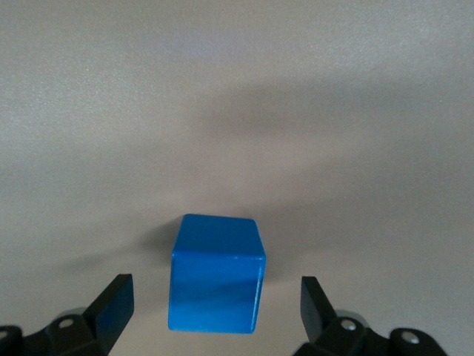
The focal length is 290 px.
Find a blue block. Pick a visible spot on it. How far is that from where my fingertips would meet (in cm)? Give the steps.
Where the fingertips would meet: at (220, 283), depth ≈ 16.4 cm
Blue block: at (218, 257), depth ≈ 14.9 cm
Forward = object depth - fingertip depth = 14.9 - 16.4 = -1.5 cm
Right of the fingertips ≈ 0.0 cm
Down from the fingertips ≈ -1.9 cm
Total distance = sqrt(forward^2 + right^2 + down^2) = sqrt((-1.5)^2 + 0.0^2 + (-1.9)^2) = 2.4 cm
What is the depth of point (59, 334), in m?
0.100
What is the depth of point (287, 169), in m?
0.188
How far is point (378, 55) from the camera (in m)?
0.172
